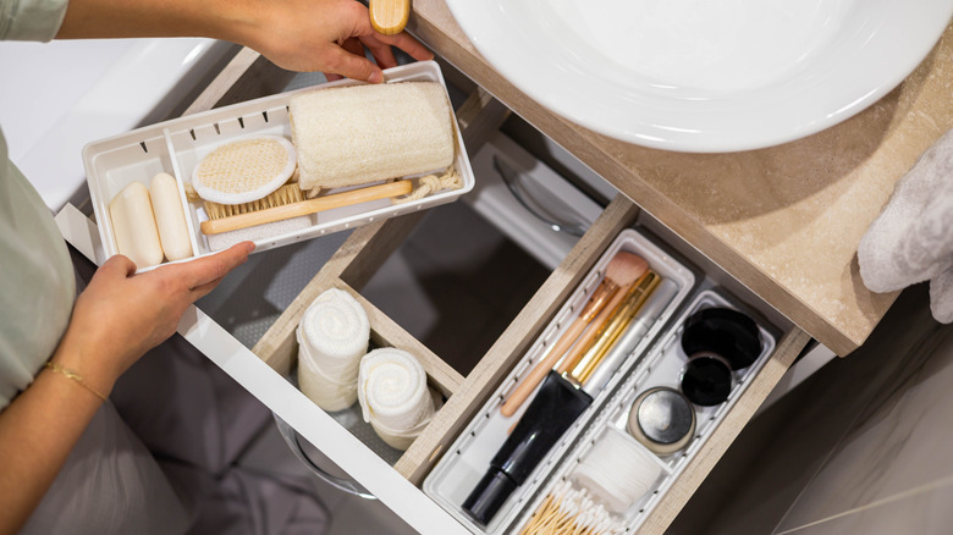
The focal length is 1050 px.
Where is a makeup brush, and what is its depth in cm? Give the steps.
Position in the image: (590, 310)
Edge pixels: (502, 414), (638, 255)
Size in pixels = √((638 - 502)² + (414 - 255)²) = 209 px
Physical size ≈ 18.8 cm
Depth = focal length × physical size / size in pixels = 1050 × 18.8 / 209 = 94.4 cm
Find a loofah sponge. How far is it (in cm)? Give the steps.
Position in the image: (370, 132)
Edge pixels: (293, 141), (452, 123)
Size in pixels = √((452 - 293)² + (141 - 123)²) = 160 px
Physical size ≈ 13.0 cm
Depth = focal length × physical size / size in pixels = 1050 × 13.0 / 160 = 85.3 cm
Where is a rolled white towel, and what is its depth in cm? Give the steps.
Position in the image: (331, 348)
Edge pixels: (326, 409), (336, 288)
Size in pixels = √((336 - 326)² + (409 - 288)²) = 121 px
Physical size ≈ 10.4 cm
Depth = focal length × physical size / size in pixels = 1050 × 10.4 / 121 = 90.2 cm
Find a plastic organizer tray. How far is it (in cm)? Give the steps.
Position in the image: (230, 127)
Edge pixels: (87, 171), (464, 156)
Size in pixels = √((464 - 87)² + (171 - 156)²) = 377 px
Physical size ≈ 32.3 cm
Depth = focal length × physical size / size in pixels = 1050 × 32.3 / 377 = 90.0 cm
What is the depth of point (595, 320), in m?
0.953
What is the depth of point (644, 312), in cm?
98.5
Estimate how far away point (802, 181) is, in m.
0.772
